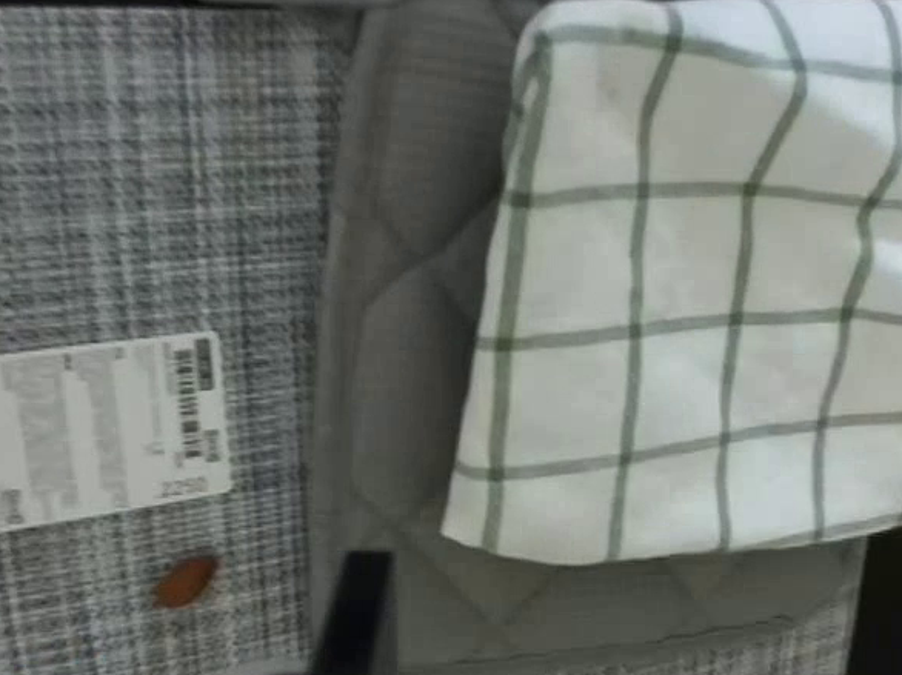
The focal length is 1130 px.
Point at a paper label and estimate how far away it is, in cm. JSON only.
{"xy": [94, 431], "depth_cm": 27.2}
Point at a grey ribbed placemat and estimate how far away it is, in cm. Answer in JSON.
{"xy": [28, 186], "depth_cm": 24.7}
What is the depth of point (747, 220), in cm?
29.3
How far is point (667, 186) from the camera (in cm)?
27.8
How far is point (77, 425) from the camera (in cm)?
27.0
